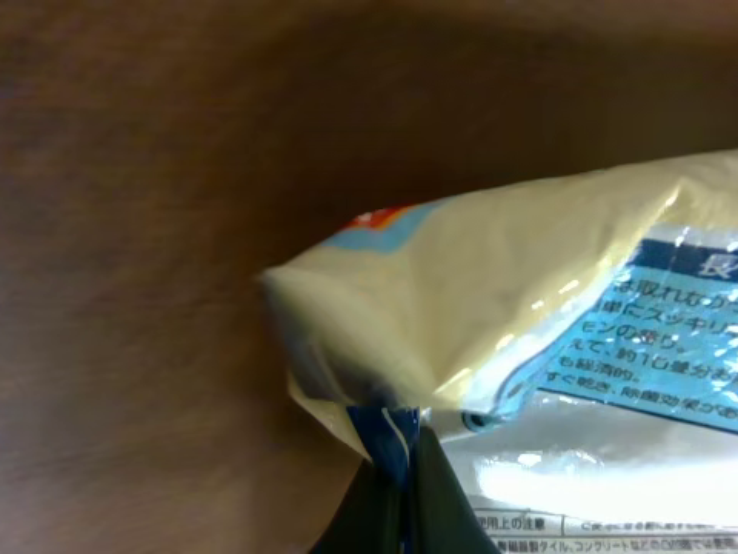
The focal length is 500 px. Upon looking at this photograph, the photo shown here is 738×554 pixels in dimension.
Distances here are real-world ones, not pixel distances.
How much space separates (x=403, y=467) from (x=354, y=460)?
0.98 inches

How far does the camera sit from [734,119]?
9.3 centimetres

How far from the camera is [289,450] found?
0.090 meters

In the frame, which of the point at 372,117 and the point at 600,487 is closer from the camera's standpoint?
the point at 372,117

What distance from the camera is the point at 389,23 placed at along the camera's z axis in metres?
0.068

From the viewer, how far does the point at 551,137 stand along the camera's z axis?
8.2 centimetres

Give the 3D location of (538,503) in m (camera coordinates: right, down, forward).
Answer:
(0.034, 0.046, 0.098)

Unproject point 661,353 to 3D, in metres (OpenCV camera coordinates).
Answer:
(0.054, 0.014, 0.088)

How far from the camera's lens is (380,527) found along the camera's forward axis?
61 millimetres

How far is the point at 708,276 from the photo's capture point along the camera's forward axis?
8.3 cm

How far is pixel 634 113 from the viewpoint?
0.085 metres

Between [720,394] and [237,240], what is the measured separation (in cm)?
9.2

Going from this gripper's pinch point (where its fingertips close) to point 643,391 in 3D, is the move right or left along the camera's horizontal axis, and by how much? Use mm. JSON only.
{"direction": "right", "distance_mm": 45}

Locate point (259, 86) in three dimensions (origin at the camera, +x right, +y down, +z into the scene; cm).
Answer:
(-1.4, -2.5, 6.6)

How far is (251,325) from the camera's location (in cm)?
7.8

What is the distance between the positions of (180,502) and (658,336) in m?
0.089

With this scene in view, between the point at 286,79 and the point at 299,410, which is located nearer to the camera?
the point at 286,79

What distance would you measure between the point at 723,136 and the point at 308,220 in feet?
0.278

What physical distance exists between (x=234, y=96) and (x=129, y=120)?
13 mm

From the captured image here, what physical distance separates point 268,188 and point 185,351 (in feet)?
0.090

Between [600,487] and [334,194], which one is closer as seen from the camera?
[334,194]

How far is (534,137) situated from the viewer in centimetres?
8.1

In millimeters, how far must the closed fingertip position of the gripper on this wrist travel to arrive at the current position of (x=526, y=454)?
24

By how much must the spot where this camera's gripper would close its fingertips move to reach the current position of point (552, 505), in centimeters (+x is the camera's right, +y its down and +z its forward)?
(3.1, 1.3, 0.3)
